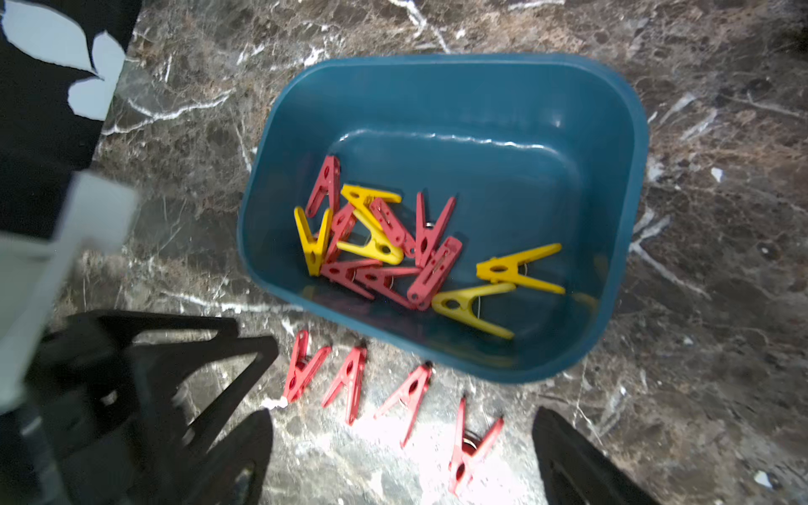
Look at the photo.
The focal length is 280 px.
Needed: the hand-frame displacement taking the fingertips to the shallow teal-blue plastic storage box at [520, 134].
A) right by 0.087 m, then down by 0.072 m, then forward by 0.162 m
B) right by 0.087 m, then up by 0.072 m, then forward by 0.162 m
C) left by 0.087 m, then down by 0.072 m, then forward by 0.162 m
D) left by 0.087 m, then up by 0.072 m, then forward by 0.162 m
B
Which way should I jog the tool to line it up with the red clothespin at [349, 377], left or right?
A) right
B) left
B
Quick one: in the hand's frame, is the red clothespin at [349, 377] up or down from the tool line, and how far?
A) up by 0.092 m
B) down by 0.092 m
B
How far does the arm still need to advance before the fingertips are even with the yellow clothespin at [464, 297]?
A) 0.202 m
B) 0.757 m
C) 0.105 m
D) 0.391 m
C
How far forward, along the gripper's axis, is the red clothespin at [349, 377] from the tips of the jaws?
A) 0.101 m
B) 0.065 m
A
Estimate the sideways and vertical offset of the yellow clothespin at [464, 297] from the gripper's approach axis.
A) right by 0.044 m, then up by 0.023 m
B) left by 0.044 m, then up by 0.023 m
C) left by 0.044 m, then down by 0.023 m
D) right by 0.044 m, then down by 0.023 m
D
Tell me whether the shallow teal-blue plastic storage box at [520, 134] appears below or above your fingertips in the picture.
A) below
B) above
B
